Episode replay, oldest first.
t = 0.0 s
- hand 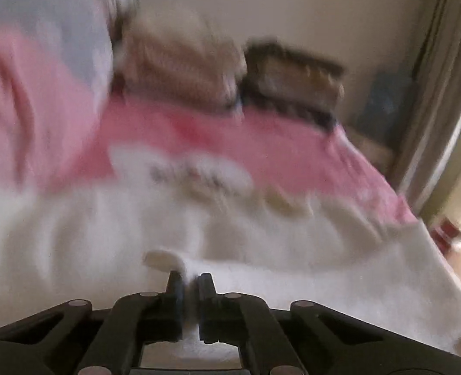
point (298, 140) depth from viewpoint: 26.9 in.
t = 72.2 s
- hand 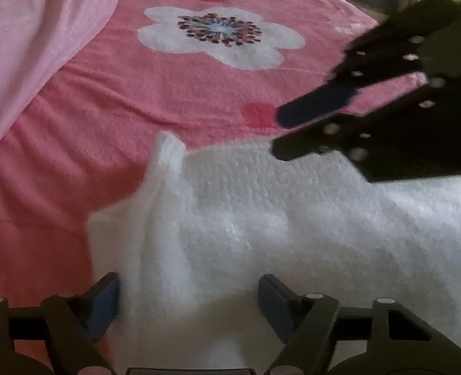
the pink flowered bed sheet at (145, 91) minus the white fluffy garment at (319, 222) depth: 4.4 in.
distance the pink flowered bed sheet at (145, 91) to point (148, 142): 3.1 in.
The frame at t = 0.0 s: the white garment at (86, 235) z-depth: 10.2 in.
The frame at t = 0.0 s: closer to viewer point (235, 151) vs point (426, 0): Point (235, 151).
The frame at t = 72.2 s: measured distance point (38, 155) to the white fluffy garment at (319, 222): 8.5 in.
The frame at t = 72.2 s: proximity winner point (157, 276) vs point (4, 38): Point (157, 276).
